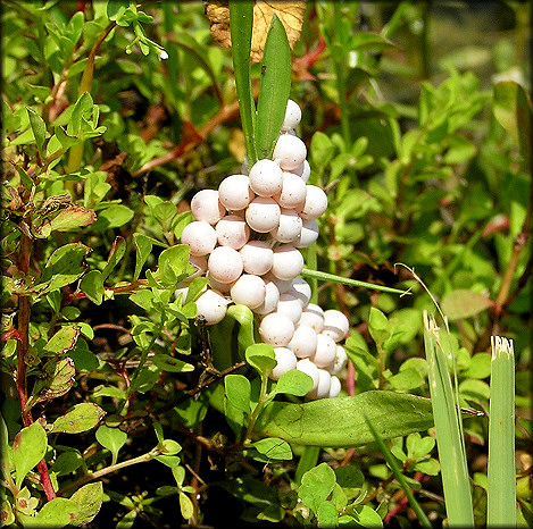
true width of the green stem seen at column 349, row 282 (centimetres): 0.1
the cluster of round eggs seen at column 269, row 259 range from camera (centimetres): 13.8
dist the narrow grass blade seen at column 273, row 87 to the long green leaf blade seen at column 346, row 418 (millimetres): 43
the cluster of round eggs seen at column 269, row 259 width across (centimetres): 1.7
